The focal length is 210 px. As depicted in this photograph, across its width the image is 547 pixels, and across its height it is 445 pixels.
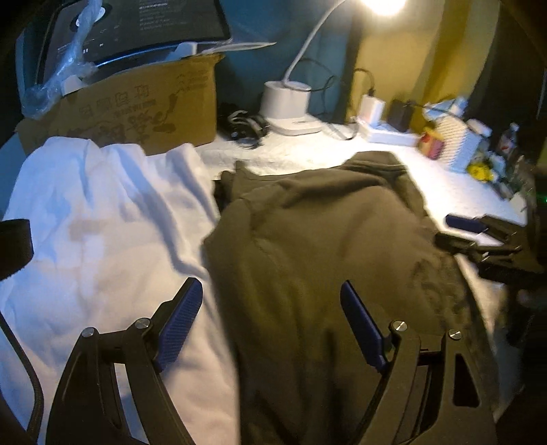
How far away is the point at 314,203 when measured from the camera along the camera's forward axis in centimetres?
18.5

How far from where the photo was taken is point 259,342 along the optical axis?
0.11 metres

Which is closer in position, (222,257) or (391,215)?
(222,257)

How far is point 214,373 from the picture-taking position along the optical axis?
0.09 meters

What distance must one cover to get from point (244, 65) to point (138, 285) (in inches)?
14.10

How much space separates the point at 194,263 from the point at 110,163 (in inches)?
4.94

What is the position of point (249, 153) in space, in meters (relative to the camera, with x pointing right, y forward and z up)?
(-0.029, 0.257, 0.093)

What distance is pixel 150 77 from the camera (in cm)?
15.3

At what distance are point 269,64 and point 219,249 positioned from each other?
33.3 cm

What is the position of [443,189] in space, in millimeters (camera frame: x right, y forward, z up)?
(317, 288, 69)

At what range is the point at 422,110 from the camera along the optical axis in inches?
13.77

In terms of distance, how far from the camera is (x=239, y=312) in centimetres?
11.4

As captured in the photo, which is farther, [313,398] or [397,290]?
[397,290]

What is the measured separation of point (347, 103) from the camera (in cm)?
36.5

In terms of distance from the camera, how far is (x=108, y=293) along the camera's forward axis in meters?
0.10

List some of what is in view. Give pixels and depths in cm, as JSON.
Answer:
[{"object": "white garment", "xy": [102, 219], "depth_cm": 12.4}, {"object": "cardboard box", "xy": [136, 109], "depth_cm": 17.1}]

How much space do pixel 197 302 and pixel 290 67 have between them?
378 millimetres

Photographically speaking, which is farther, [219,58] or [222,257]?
[219,58]
